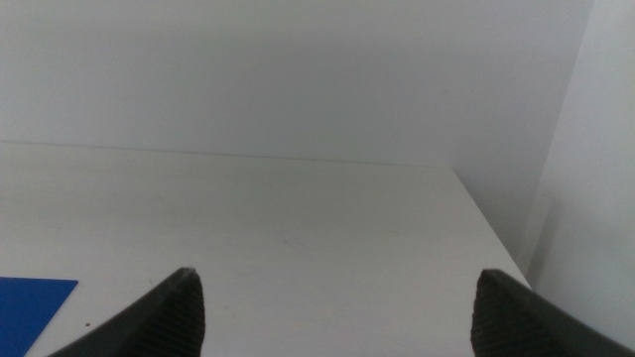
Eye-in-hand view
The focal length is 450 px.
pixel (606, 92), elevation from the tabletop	5.7 inches.
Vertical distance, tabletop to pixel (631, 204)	1.8 inches.
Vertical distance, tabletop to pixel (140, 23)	7.2 inches.
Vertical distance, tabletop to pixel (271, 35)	7.0 inches.
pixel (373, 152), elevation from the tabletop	0.7 inches.
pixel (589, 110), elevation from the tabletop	4.6 inches.
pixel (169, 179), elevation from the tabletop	0.0 inches.
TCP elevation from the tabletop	6.8 inches.
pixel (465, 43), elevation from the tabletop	7.2 inches.
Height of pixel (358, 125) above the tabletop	2.4 inches.
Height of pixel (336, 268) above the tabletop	0.0 inches.
